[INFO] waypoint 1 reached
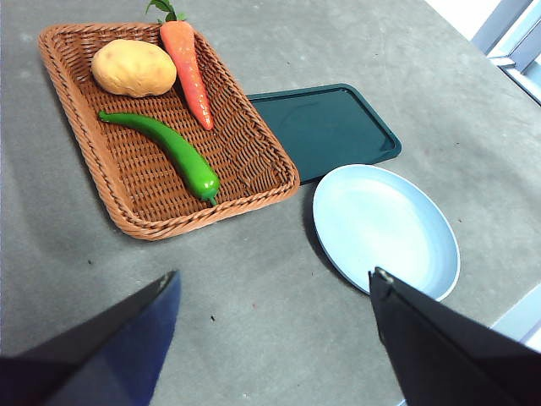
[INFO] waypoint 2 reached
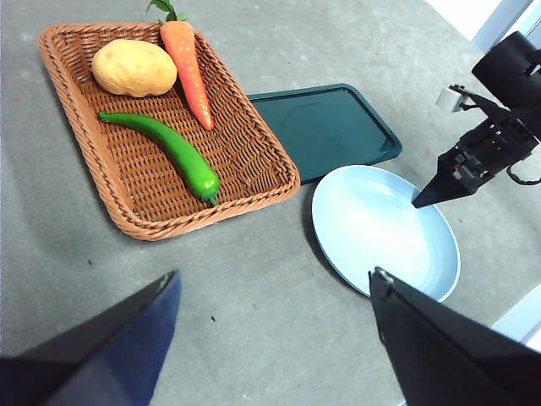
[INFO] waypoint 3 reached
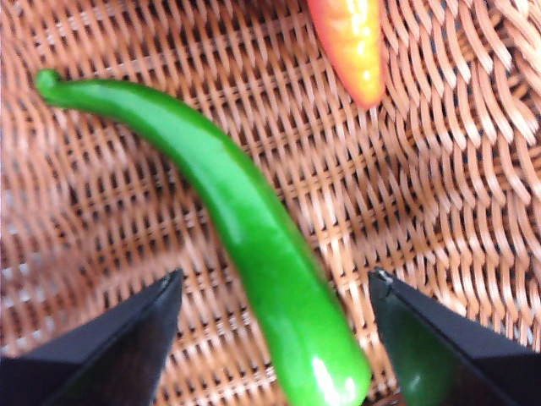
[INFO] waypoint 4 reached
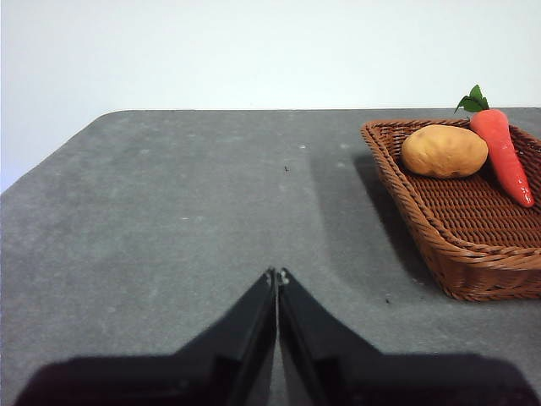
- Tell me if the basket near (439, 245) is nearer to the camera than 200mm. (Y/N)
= N
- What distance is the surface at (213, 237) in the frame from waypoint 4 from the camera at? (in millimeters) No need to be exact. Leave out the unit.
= 370
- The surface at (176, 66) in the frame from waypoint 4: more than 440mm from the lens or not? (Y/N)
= Y
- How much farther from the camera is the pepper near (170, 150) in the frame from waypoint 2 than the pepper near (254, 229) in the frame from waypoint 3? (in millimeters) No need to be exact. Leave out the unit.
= 281
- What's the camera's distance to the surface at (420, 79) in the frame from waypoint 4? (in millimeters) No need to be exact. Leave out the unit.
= 733
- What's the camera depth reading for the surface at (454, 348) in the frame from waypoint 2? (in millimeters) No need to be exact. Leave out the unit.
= 82
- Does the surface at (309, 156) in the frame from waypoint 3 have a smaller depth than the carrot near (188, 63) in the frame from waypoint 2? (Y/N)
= Y
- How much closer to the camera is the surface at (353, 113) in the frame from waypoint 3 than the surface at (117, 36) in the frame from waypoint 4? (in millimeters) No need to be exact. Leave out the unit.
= 511
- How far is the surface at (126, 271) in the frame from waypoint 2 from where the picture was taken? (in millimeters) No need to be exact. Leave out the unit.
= 353
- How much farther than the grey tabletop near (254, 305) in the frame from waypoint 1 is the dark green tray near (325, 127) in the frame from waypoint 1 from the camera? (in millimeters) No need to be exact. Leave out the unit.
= 196
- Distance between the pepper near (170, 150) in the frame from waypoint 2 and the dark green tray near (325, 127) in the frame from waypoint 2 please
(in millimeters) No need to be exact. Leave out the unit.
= 253
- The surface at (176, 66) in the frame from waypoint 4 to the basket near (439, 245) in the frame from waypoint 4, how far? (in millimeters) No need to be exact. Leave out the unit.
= 592
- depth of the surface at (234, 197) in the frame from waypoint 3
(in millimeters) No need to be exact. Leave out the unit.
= 130
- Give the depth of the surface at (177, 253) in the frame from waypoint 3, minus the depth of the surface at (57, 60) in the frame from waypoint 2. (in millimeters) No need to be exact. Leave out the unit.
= -233
